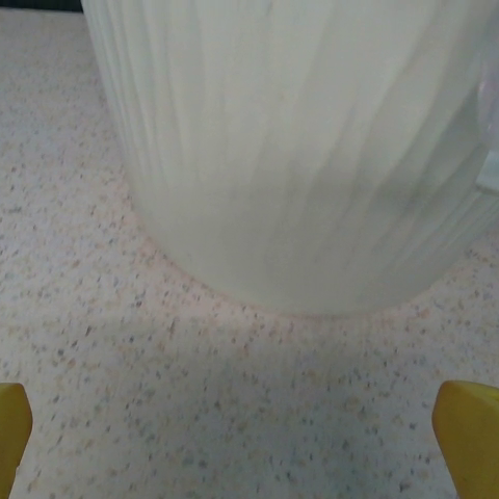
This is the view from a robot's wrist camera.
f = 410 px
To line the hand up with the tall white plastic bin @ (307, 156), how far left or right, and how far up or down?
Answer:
Right by 2.4cm and up by 4.4cm.
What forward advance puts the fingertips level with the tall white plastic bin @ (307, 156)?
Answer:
5.8cm.
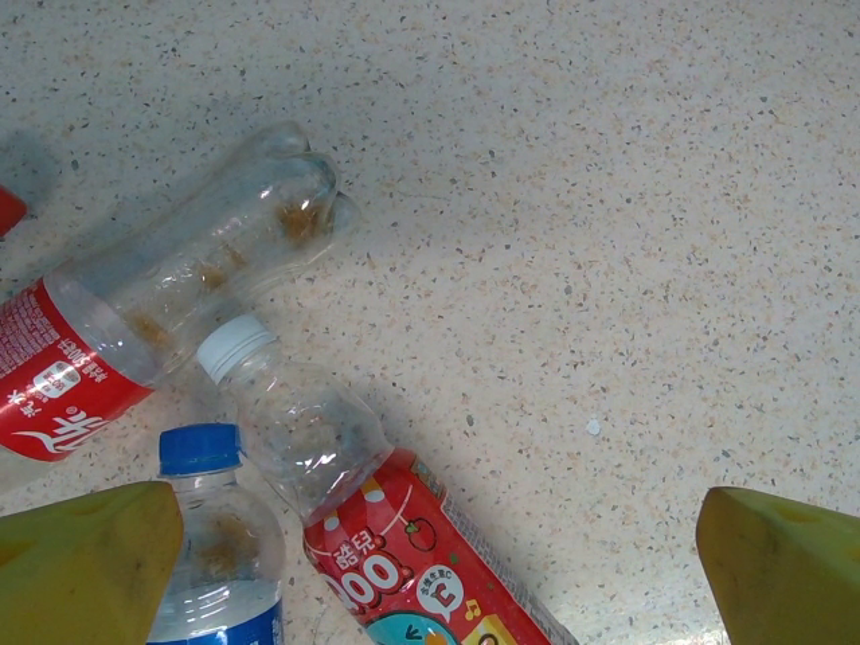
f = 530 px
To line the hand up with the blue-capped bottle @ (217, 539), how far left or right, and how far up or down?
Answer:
Left by 8.3cm and down by 9.0cm.
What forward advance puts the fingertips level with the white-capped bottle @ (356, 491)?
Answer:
7.8cm.
